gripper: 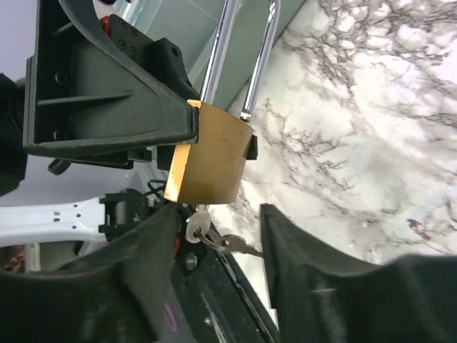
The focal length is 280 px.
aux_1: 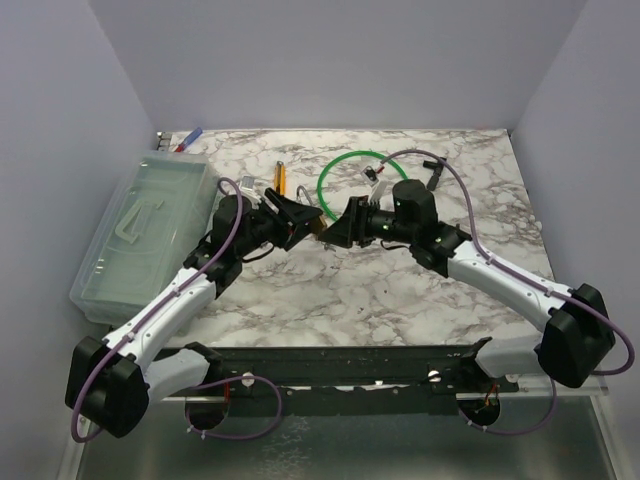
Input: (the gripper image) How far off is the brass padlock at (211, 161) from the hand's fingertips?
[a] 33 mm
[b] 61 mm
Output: a
